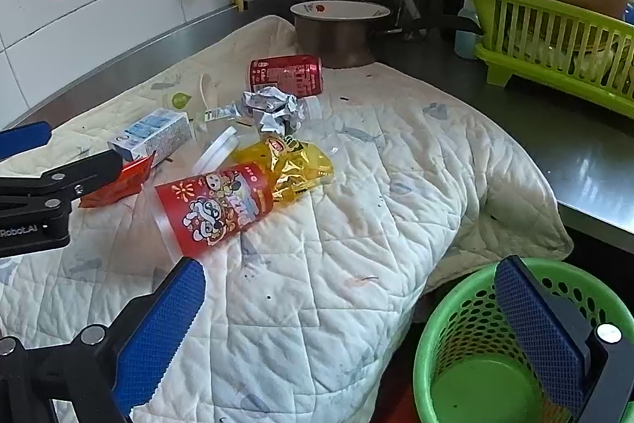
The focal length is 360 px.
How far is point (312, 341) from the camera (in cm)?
25.9
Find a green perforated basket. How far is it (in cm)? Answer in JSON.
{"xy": [487, 415], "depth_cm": 42.3}
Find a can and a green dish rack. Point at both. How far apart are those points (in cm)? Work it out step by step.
Can: pixel (294, 74), depth: about 51.1 cm
Green dish rack: pixel (591, 56), depth: about 43.3 cm
Difference across the image: about 44.8 cm
Depth difference = 51.1 - 43.3 = 7.8 cm
Total distance = sqrt(difference across the image^2 + depth difference^2) = sqrt(44.8^2 + 7.8^2) = 45.5 cm
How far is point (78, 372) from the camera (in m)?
0.052
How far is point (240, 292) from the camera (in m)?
0.295
